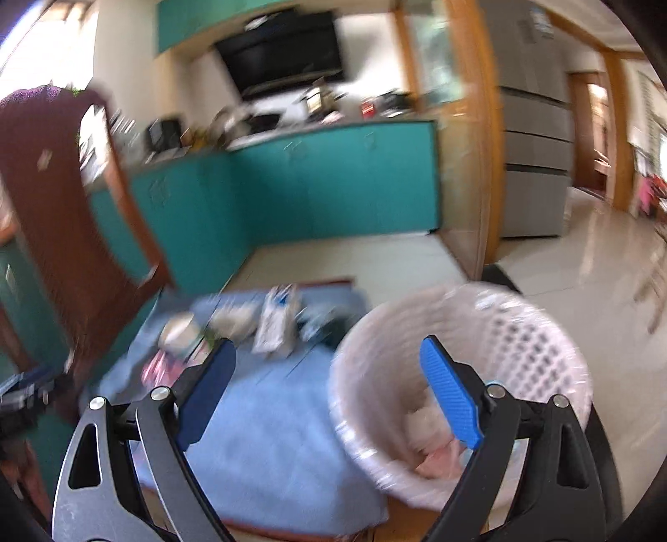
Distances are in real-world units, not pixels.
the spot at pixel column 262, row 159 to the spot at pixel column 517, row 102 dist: 63.6 inches
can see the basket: 1
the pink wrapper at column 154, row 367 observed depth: 10.4 inches
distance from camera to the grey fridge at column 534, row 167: 44.1 inches
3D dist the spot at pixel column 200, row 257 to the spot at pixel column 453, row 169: 53.7 inches
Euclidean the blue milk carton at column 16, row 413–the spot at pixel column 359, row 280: not in frame
